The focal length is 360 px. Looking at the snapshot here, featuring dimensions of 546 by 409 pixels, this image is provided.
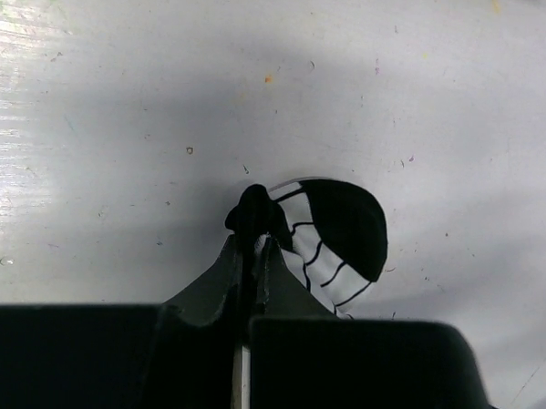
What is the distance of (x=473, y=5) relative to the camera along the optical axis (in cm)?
18.5

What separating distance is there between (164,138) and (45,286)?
7.1cm

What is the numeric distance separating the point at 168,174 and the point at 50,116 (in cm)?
4.3

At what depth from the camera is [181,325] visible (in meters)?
0.041

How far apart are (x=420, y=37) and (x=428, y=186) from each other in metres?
0.082

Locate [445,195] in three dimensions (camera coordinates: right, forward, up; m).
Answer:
(0.106, 0.219, 0.006)

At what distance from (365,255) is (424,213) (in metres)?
0.052

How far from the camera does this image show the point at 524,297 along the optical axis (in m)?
0.308

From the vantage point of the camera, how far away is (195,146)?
0.463ft

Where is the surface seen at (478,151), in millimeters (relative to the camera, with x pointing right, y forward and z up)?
(128, 222, 33)

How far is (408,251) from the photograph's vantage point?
21.9 centimetres

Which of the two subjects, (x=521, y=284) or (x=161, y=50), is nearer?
(x=161, y=50)

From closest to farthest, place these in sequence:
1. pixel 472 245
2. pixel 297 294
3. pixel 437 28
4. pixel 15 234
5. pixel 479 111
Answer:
pixel 297 294
pixel 15 234
pixel 437 28
pixel 479 111
pixel 472 245

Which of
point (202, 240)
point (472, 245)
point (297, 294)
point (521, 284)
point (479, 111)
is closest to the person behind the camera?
point (297, 294)

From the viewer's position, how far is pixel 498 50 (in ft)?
0.668

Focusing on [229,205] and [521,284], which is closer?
[229,205]

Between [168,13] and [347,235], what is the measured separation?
4.99 inches

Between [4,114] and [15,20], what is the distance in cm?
2.8

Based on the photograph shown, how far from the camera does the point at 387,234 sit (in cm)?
20.6

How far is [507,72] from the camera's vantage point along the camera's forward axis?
0.698ft

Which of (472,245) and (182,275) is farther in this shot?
(472,245)

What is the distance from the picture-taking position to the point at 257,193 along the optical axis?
15.4 centimetres

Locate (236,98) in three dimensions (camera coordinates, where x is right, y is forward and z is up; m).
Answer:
(-0.015, 0.143, 0.042)
